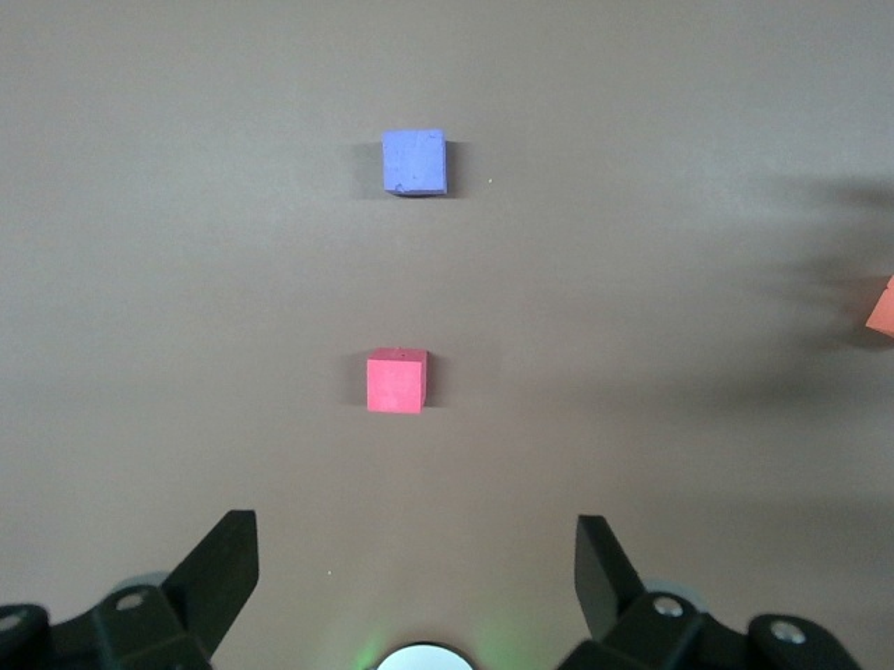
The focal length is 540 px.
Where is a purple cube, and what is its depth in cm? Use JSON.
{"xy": [414, 154], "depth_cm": 54.5}
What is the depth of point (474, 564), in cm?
69.0
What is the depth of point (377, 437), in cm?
66.3
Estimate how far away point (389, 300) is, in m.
0.631
